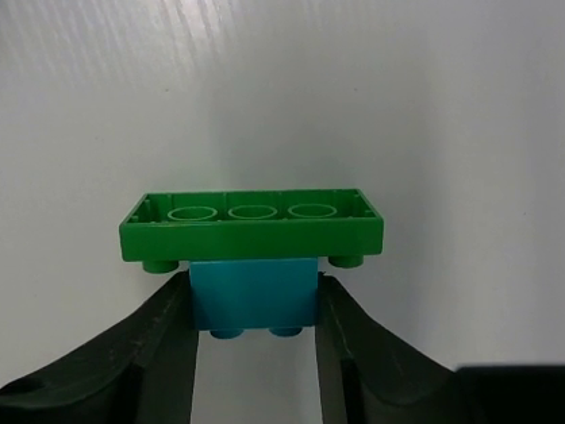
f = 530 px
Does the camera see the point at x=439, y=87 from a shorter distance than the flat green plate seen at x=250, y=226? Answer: no
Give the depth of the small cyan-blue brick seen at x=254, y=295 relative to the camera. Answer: The small cyan-blue brick seen at x=254, y=295 sits about 135mm away.
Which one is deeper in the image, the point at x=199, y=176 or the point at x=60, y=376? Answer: It's the point at x=199, y=176.
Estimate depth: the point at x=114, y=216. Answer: Looks like 156mm.
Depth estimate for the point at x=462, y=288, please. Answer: Approximately 168mm.
